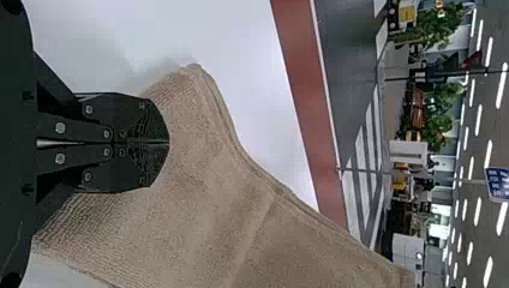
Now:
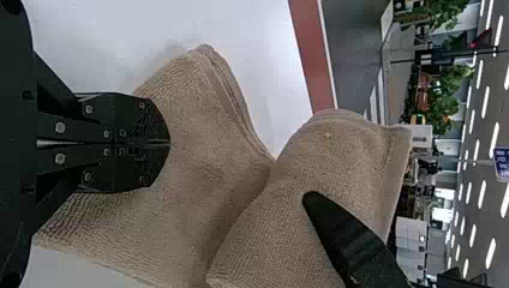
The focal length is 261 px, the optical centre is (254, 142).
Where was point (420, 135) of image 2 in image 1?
[416, 151]
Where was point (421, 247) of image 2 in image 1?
[419, 265]
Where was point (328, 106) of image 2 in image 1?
[324, 126]
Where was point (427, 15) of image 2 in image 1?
[420, 35]
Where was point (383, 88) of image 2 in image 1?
[378, 105]
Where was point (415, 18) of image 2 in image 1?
[409, 38]
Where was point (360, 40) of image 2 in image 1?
[356, 59]
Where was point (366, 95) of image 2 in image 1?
[362, 112]
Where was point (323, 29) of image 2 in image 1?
[319, 49]
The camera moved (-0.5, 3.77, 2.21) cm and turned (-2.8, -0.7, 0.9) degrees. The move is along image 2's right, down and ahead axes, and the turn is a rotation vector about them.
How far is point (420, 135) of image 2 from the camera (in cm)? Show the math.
Same point in image 1: (416, 151)
Lens distortion: small
With the camera's turn undone = (416, 151) rotated by (2.8, 0.7, -0.9) degrees = (420, 136)
Parallax in y = 136 - 135 = 1 px, too small to triangulate
Estimated depth ≈ 691.8 cm
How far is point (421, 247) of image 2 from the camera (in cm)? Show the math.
Same point in image 1: (419, 265)
Lens distortion: small
With the camera's turn undone = (419, 265) rotated by (2.8, 0.7, -0.9) degrees = (422, 248)
Parallax in x = 422 - 421 = 1 px, too small to triangulate
Estimated depth ≈ 743.7 cm
